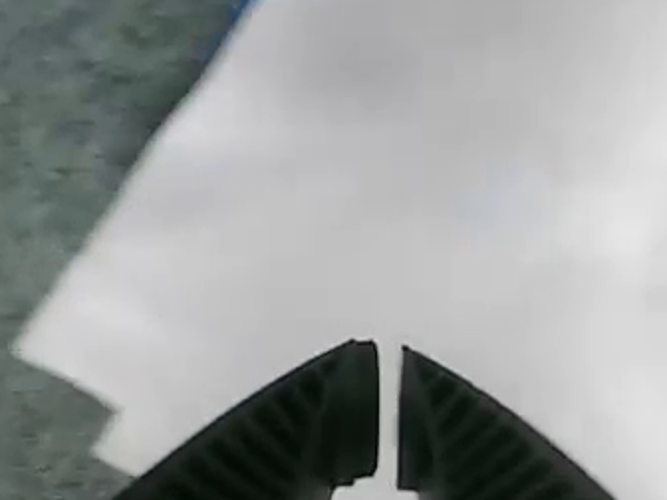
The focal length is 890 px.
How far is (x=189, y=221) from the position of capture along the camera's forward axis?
21.1 centimetres

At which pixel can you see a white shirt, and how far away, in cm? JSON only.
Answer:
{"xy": [582, 143], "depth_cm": 20.0}

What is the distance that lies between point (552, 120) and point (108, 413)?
0.410 feet

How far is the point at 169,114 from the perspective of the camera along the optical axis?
207 millimetres

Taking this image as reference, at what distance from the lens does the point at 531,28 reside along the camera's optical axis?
7.68 inches

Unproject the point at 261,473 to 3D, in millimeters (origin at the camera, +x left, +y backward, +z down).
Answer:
(8, -106, 26)

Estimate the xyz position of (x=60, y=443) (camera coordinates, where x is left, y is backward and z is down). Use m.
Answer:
(0.064, -0.223, 0.046)

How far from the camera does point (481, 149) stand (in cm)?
20.3

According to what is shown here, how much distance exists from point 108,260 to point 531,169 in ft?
0.327

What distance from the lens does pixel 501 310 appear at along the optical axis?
0.210 metres

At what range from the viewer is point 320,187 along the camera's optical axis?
207 millimetres

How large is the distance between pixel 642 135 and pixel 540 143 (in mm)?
23

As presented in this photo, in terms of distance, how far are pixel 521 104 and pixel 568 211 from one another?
2.8 centimetres

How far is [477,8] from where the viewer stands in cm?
19.5

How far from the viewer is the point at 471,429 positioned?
112mm
